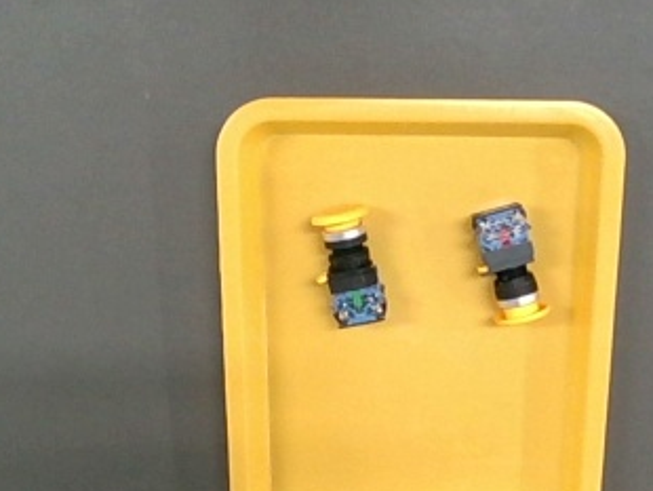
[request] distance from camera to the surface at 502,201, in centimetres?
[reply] Roughly 55.9 centimetres
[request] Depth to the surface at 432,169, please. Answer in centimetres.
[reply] Roughly 56.0 centimetres
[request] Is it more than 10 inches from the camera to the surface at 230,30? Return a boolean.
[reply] True
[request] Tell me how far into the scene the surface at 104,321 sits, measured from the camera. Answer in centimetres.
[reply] Roughly 59.9 centimetres
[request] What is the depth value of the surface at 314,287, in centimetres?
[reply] Roughly 58.0 centimetres
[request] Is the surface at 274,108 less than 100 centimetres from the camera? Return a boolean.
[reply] True
